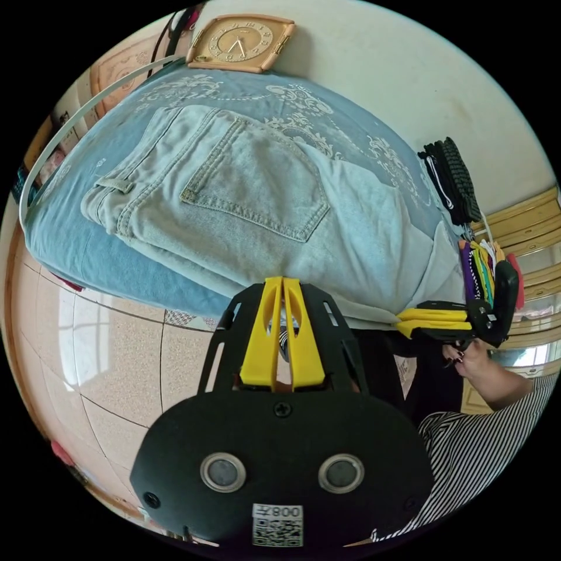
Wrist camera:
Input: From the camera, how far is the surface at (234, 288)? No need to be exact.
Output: Depth: 19 centimeters.
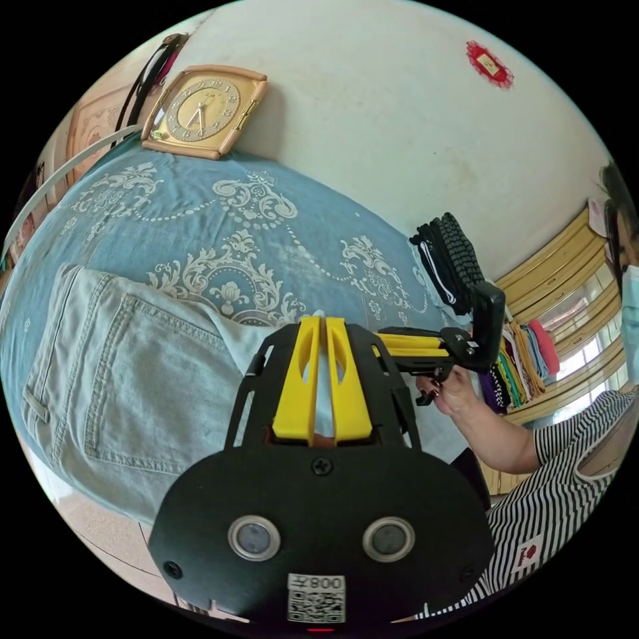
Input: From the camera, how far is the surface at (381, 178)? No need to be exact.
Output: Depth: 67 centimeters.
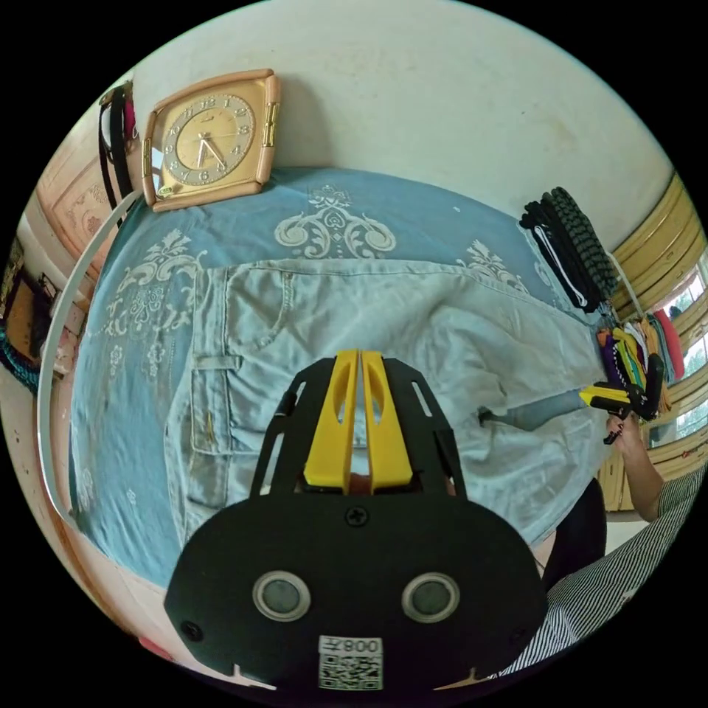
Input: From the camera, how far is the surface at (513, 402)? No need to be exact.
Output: Depth: 34 centimeters.
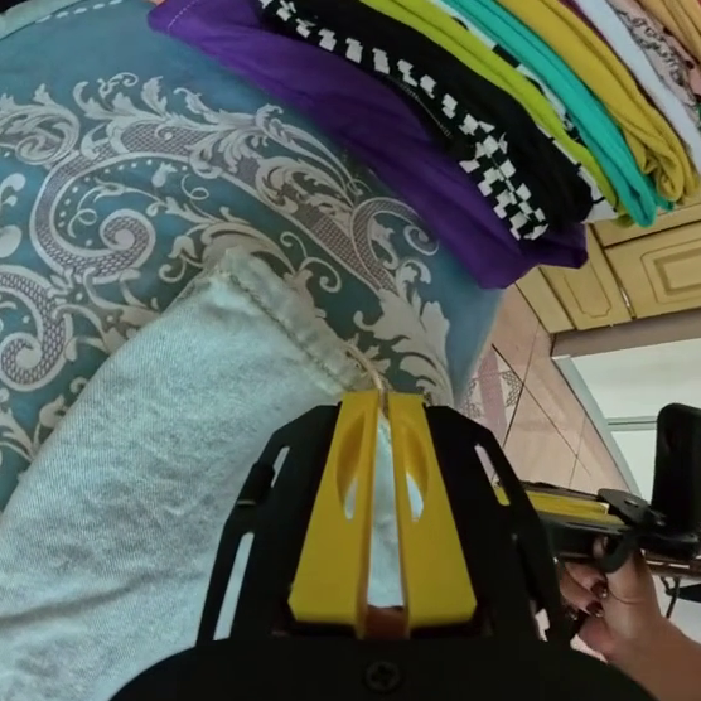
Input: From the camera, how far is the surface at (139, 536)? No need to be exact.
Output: Depth: 14 centimeters.
